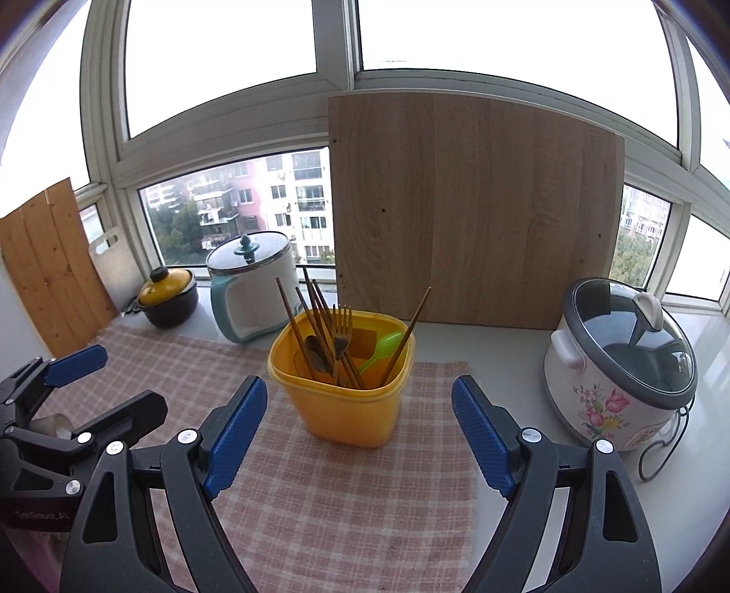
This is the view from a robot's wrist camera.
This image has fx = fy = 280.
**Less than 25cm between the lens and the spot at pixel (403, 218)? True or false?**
false

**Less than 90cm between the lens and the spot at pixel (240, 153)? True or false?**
true

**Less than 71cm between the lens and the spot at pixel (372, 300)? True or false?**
true

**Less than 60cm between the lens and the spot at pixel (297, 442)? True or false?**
true

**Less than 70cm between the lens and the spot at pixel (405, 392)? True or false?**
true

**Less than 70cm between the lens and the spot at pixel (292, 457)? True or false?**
true

